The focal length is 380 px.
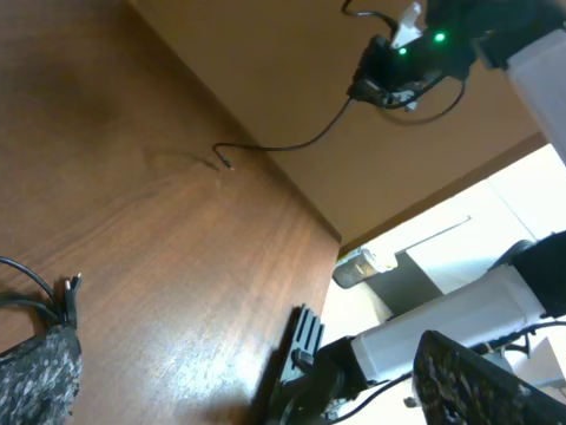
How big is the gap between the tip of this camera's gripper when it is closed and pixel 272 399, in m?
0.488

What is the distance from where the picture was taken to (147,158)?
0.638 m

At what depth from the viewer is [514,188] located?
2.352 m

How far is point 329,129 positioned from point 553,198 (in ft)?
6.654

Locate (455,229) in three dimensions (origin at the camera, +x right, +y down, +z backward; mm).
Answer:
(1124, 112, -2588)

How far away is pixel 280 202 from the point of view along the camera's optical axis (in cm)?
88.5

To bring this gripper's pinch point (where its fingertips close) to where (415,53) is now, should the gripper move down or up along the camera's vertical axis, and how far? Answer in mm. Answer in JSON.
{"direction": "up", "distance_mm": 230}

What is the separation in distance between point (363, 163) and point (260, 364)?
0.533 meters

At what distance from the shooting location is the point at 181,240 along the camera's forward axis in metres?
0.591

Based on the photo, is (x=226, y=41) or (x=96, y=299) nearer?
(x=96, y=299)

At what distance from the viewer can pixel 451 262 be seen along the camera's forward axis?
8.865 ft

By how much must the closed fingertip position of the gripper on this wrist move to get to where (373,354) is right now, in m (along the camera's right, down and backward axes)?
(0.112, 0.132, -0.359)

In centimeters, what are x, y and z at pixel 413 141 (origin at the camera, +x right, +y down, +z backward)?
(28.3, -15.6, -85.9)

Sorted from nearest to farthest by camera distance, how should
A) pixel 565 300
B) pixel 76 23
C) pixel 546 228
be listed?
pixel 565 300
pixel 76 23
pixel 546 228

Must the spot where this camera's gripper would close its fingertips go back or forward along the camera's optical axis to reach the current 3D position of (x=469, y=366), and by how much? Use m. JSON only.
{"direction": "back", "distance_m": 0.017}

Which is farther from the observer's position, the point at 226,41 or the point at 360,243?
the point at 360,243

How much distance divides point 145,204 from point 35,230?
0.173 metres

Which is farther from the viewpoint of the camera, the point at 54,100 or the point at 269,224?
the point at 269,224

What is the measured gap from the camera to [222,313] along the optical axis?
569 millimetres

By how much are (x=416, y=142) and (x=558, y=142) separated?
19.27 inches

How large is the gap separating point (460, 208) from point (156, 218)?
2348 mm

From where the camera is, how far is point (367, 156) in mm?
905

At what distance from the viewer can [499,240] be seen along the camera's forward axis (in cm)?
252.9

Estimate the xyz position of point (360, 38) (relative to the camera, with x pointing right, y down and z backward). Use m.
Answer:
(0.158, -0.359, -0.802)

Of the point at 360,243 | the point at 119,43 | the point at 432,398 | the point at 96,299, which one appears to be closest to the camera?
the point at 432,398

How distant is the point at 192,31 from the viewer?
0.901 metres

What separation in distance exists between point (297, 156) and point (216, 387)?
0.607 metres
